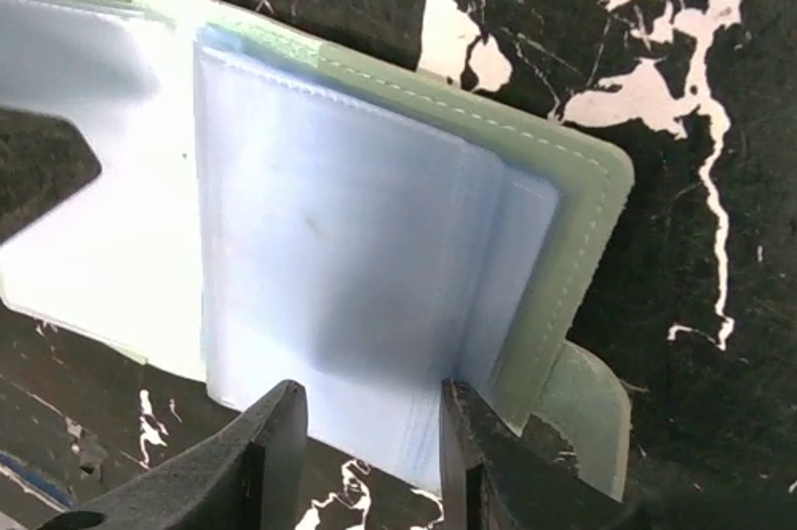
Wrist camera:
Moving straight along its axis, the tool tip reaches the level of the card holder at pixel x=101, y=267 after 4.1 cm.
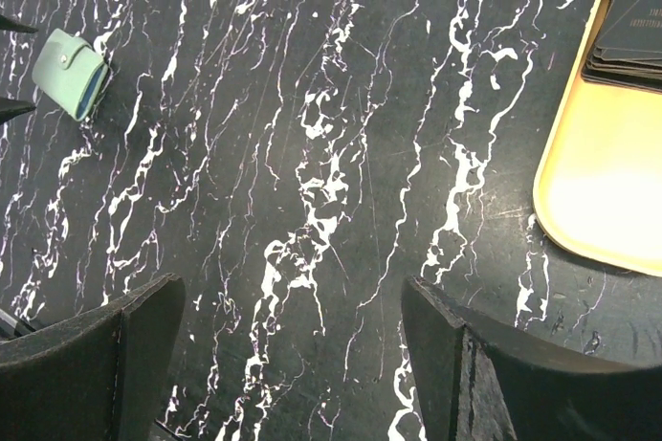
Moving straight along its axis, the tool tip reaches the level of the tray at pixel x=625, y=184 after 9.9 cm.
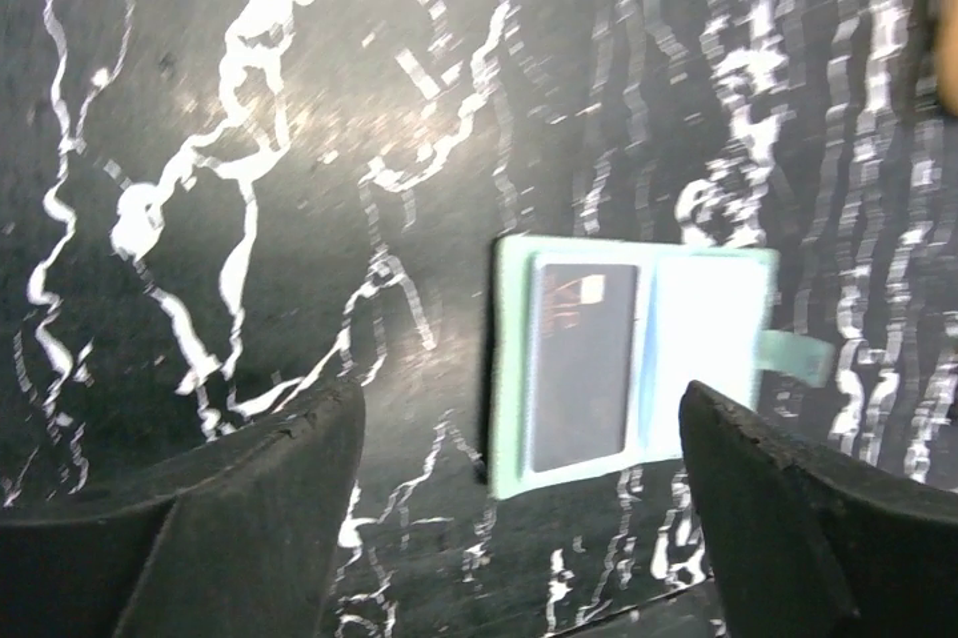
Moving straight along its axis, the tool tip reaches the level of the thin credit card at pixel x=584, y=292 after 7.7 cm.
